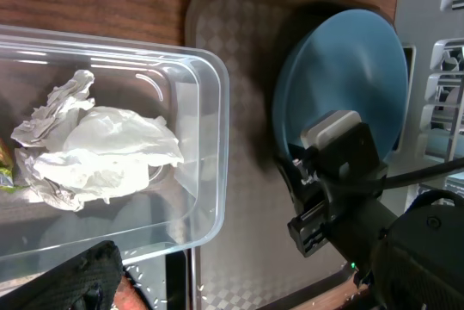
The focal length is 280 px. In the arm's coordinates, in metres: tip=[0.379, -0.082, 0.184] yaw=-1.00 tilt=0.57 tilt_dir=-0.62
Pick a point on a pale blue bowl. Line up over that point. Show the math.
Pale blue bowl: at (344, 68)
Going straight down, the gripper lands at: (151, 161)
Gap right in the image ≈ 0.248 m
Gap up in the image ≈ 0.074 m
Image right, in the arm's axes = (cos(yaw), sin(yaw)) = (cos(-1.00), sin(-1.00)) = (0.540, -0.841)
Image up, in the arm's axes = (-sin(yaw), cos(yaw)) = (0.841, 0.540)
Move = gap right × image right + gap up × image up = 0.248 × (0.540, -0.841) + 0.074 × (0.841, 0.540) = (0.196, -0.169) m
New position = tip + move = (0.379, -0.082) + (0.196, -0.169) = (0.575, -0.251) m
Distance to move = √(0.196² + (-0.169)²) = 0.259 m
Already lined up (within 0.02 m)? 0.259 ≥ 0.02, so no
